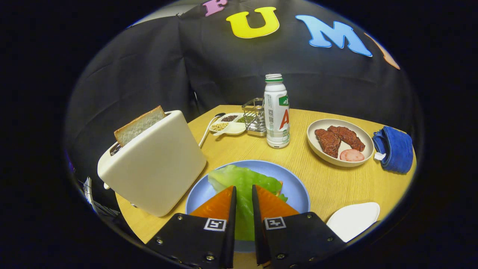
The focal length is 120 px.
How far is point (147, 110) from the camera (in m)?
0.56
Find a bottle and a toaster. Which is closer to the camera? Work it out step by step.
Bottle: at (276, 111), depth ≈ 25.2 cm
Toaster: at (155, 168), depth ≈ 15.3 cm
Depths: 15.3 < 25.2
Closer: toaster
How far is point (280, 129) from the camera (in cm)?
27.6
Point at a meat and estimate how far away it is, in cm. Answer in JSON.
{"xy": [338, 138], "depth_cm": 25.1}
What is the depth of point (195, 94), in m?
0.79
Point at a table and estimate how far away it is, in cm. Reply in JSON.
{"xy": [328, 183], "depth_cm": 17.3}
